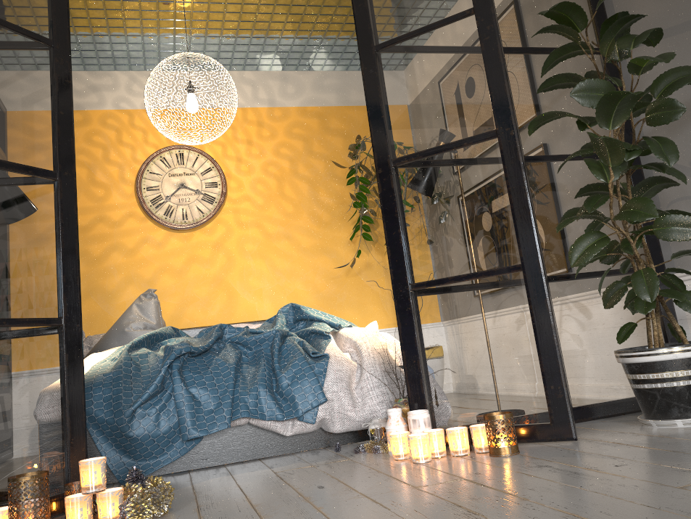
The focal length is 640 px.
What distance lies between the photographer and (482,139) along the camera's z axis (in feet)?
8.58

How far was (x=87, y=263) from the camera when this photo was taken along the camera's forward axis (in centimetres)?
497

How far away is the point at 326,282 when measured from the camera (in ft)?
17.9

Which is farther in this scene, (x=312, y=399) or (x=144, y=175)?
(x=144, y=175)

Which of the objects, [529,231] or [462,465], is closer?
[462,465]

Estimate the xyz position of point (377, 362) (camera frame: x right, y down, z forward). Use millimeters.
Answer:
(152, 492, 3114)

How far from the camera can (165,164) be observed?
5212 millimetres

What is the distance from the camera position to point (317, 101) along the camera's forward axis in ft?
18.8

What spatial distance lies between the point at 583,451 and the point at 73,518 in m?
1.64

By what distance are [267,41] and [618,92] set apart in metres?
3.51

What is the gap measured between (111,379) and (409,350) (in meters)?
1.31

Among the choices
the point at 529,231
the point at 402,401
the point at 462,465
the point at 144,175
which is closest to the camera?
the point at 462,465

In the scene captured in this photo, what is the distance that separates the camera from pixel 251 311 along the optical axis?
5.24 meters

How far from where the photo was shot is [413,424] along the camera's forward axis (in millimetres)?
2531

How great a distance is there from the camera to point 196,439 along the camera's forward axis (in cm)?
281

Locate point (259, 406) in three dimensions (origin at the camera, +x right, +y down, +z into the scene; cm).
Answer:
(-38, 65, 289)

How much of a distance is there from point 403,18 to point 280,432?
194 cm

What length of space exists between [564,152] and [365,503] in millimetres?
2028

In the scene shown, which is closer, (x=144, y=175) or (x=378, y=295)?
(x=144, y=175)

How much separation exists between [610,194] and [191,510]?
1832mm

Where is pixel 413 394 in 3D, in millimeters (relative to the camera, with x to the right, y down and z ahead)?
(281, 555, 2695)

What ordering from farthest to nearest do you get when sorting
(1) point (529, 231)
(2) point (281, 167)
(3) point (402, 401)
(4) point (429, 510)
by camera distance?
(2) point (281, 167)
(3) point (402, 401)
(1) point (529, 231)
(4) point (429, 510)

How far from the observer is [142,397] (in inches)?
108
